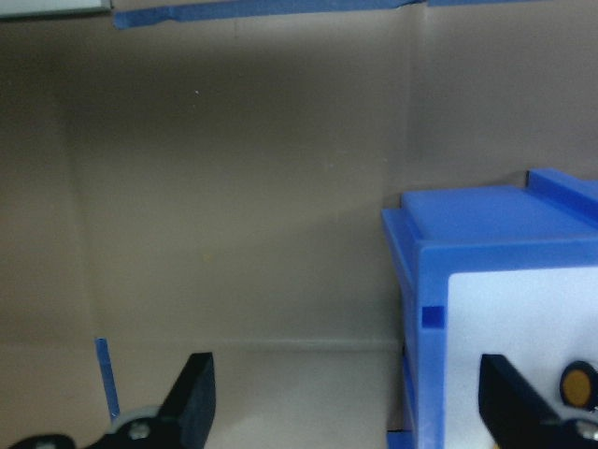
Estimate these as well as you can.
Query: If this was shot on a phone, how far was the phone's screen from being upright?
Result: around 73°
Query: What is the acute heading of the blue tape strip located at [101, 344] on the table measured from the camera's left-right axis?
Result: around 87°
